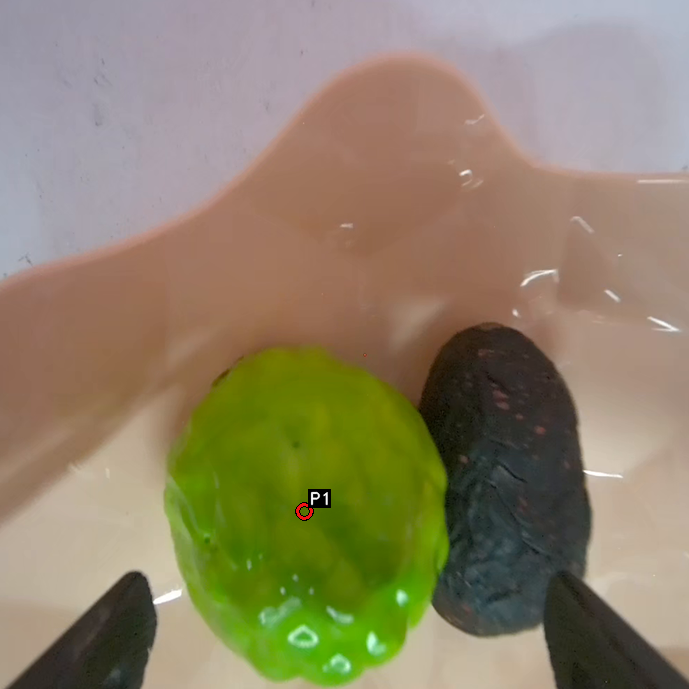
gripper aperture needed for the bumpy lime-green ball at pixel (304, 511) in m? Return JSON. {"result_m": 0.074}
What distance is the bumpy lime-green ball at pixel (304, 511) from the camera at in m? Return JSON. {"result_m": 0.106}
